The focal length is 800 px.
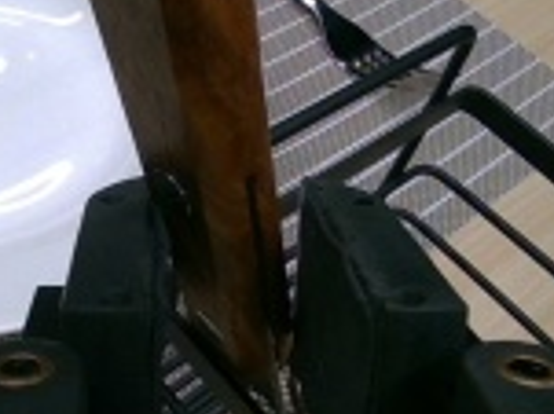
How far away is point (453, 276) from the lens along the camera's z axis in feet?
0.962

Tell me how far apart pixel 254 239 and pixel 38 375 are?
0.034 meters

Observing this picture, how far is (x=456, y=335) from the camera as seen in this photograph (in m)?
0.079

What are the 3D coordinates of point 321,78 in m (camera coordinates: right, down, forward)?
(0.017, -0.053, 0.335)

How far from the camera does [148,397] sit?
3.05 inches

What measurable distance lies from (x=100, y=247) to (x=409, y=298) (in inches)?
1.32

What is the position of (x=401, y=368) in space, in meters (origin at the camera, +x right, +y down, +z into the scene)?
(0.012, 0.016, 0.080)

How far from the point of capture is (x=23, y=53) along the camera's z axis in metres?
0.297

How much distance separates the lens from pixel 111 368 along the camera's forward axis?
7.6 centimetres

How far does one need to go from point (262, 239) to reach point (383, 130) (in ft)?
0.785

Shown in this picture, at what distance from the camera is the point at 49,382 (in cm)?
6.6

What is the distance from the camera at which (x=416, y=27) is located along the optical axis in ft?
1.207

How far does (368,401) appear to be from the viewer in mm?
81

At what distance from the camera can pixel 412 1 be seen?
37.7cm

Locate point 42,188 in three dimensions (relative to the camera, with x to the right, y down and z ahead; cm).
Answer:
(-8.1, -0.6, 26.5)
